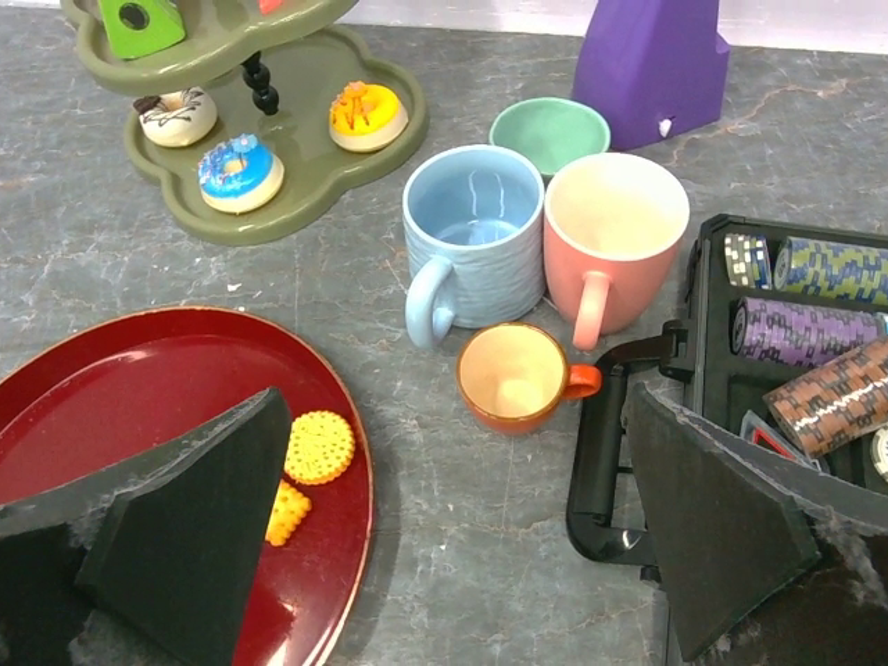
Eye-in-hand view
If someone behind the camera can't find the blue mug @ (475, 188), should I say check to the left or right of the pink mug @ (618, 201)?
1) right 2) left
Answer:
2
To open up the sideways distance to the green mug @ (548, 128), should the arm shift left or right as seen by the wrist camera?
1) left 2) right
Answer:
1
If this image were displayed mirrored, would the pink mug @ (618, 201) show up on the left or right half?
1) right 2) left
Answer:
2
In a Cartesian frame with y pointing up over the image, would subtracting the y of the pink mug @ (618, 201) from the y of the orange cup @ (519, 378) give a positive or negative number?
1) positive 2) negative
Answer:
2
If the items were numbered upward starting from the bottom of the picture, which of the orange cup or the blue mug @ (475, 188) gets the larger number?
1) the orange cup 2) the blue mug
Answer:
2
